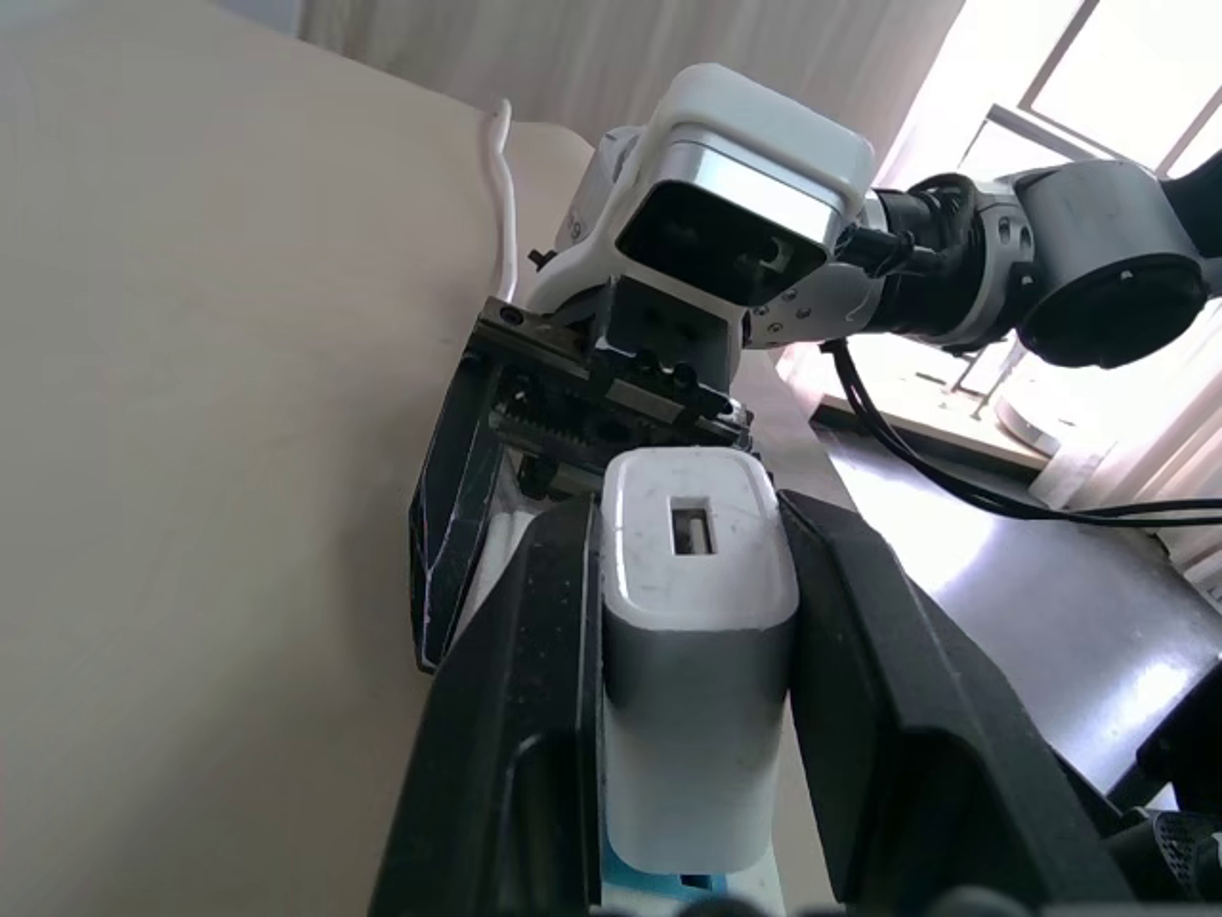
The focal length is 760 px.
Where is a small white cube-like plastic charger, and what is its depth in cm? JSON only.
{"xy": [695, 671], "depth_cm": 8.2}
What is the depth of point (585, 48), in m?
1.10
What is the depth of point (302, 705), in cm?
15.1
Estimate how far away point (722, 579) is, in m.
0.08
